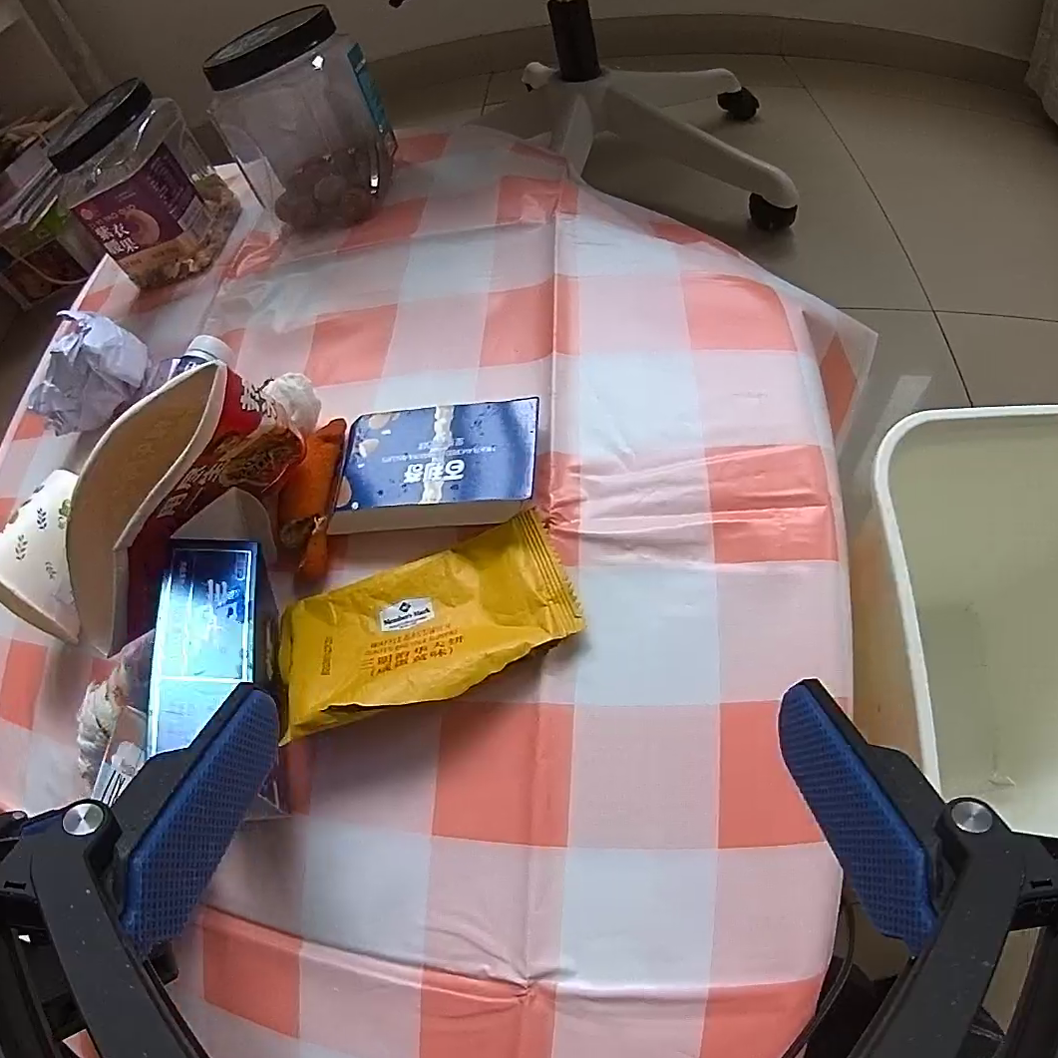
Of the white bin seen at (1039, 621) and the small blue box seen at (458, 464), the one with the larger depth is the white bin.
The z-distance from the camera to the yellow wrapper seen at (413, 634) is 24.0 centimeters.
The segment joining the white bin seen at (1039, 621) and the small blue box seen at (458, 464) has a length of 42.7 centimeters.
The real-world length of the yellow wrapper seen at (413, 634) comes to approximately 12.0 centimeters.
